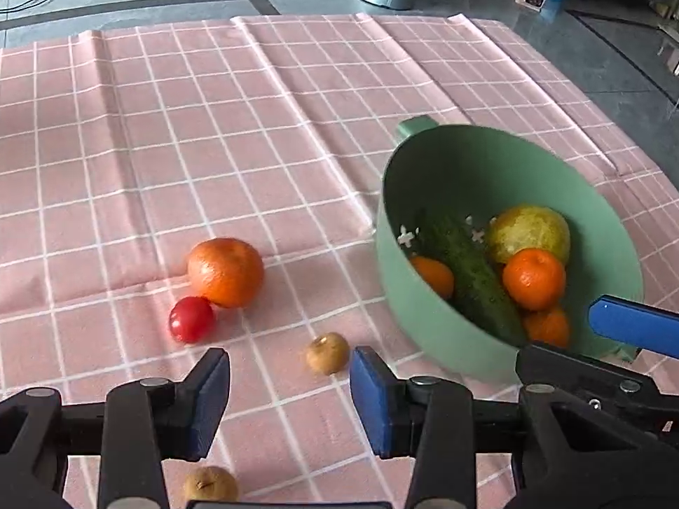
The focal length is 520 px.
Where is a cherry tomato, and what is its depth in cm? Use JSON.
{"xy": [192, 318], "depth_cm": 29.6}
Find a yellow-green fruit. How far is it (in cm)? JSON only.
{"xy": [527, 229], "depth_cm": 33.9}
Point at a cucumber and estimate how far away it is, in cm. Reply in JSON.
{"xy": [472, 275], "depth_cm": 32.1}
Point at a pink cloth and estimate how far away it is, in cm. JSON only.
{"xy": [76, 159], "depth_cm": 38.9}
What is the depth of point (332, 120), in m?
0.47
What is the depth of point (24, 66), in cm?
46.1
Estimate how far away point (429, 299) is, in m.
0.26
